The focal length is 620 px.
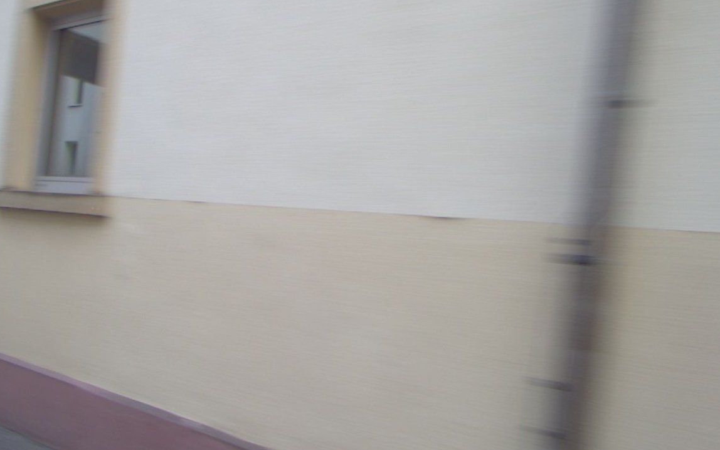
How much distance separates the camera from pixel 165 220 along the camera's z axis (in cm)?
394

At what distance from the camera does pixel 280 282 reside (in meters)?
3.44

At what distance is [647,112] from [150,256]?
292cm

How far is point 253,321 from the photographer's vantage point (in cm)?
348

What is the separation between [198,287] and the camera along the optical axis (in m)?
3.74

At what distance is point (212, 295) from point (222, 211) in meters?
0.49

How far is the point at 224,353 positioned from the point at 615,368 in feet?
6.79

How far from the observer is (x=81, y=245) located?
436 centimetres

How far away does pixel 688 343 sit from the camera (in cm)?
247

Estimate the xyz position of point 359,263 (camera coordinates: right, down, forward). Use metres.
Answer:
(-0.01, 0.19, 3.20)

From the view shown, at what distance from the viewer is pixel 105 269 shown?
165 inches

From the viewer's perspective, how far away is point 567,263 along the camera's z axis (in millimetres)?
2623

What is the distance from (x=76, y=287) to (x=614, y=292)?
11.7 ft

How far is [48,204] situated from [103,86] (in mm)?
972

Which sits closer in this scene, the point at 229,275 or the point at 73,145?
the point at 229,275

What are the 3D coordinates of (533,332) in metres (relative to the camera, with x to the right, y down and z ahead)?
(0.74, 0.45, 2.74)

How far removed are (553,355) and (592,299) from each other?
0.96ft

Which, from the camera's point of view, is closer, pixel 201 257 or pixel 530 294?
pixel 530 294

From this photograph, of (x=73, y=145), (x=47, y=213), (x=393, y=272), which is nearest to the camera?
(x=393, y=272)

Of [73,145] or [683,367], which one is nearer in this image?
[683,367]

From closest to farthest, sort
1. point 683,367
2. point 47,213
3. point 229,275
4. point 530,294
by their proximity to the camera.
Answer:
point 683,367 < point 530,294 < point 229,275 < point 47,213

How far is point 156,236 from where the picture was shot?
13.1 ft

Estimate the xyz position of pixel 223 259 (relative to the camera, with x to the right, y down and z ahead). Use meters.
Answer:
(-0.82, 0.20, 3.67)
